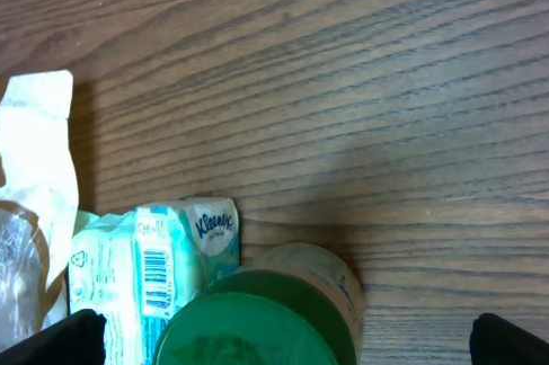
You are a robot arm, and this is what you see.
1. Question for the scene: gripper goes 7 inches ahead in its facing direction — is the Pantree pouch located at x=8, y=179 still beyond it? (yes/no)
no
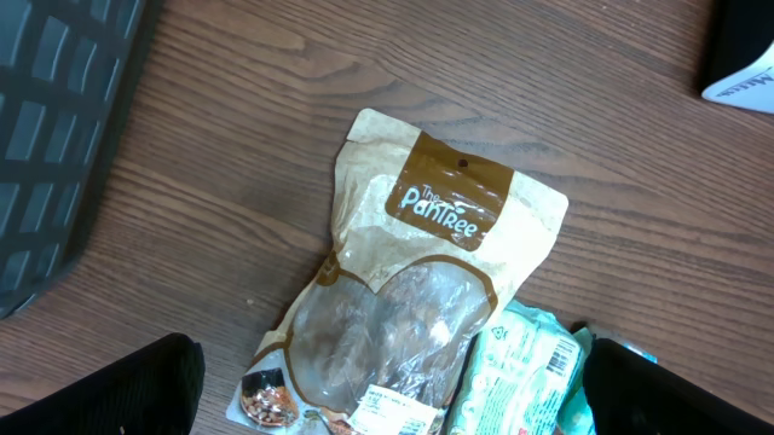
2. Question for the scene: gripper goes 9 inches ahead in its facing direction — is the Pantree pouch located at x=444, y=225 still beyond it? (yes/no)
no
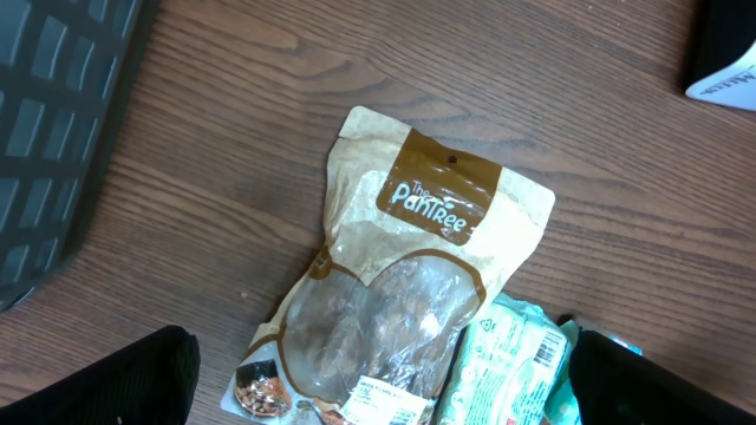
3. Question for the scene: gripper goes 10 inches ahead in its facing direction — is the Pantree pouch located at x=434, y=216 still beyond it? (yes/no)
no
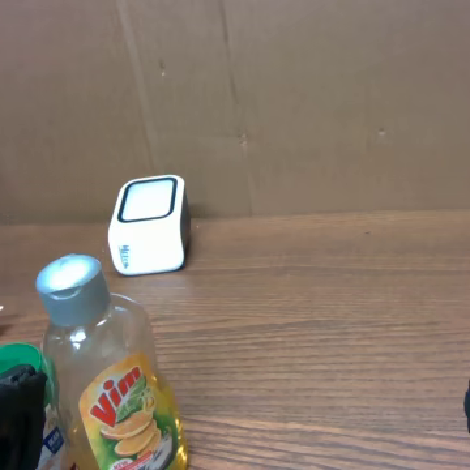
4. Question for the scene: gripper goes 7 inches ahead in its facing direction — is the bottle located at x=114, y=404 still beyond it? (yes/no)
no
